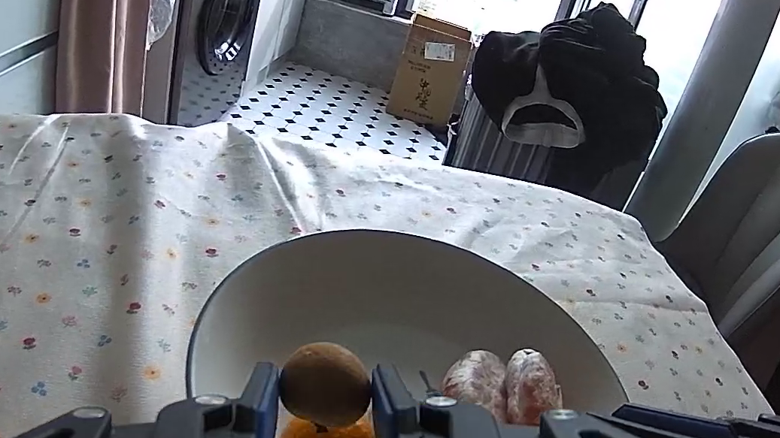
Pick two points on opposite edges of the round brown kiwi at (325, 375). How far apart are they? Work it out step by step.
True size ~ 2.2 cm
Edge pixels: (325, 342), (325, 426)
Size in the image = 426 - 342 = 84 px
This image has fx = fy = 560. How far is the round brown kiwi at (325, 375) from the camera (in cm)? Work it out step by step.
Depth = focal length * true size / size in the image = 560 * 2.2 / 84 = 14.7 cm
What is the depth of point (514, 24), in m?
2.52
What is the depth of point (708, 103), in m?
1.02
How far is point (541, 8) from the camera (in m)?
2.46
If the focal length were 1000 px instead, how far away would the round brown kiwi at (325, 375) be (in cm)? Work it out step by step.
Depth = focal length * true size / size in the image = 1000 * 2.2 / 84 = 26.2 cm
